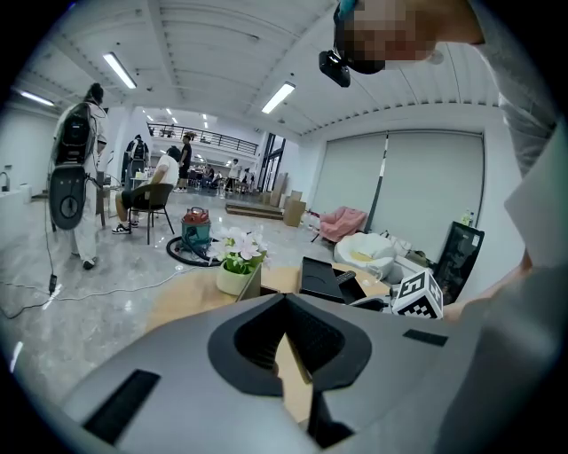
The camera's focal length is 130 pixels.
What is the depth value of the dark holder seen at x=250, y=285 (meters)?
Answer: ~0.23 metres.
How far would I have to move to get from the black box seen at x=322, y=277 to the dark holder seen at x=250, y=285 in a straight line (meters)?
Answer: ~0.32 metres.
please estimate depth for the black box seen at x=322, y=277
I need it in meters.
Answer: ~0.46 metres.
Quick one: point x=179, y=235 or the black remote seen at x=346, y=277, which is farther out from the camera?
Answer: Point x=179, y=235.
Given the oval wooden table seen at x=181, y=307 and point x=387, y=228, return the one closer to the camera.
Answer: The oval wooden table seen at x=181, y=307.
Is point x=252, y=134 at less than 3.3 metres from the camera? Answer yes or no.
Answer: No.
